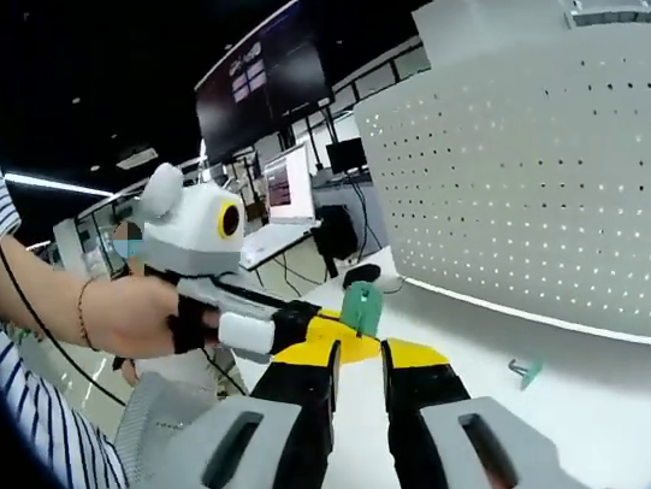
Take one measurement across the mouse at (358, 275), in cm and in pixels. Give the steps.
Physical span ≈ 9.1 cm
Opposite edges: (343, 280), (380, 269)
Span in pixels = √((380 - 343)² + (280 - 269)²) = 39 px
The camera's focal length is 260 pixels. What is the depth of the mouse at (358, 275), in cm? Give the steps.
Distance = focal length × physical span / span in pixels = 260 × 9.1 / 39 = 60.7 cm
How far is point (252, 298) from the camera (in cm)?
17.3
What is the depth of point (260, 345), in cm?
12.7
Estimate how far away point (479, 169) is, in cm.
30.2
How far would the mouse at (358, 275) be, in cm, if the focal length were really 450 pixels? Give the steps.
Distance = focal length × physical span / span in pixels = 450 × 9.1 / 39 = 105.0 cm
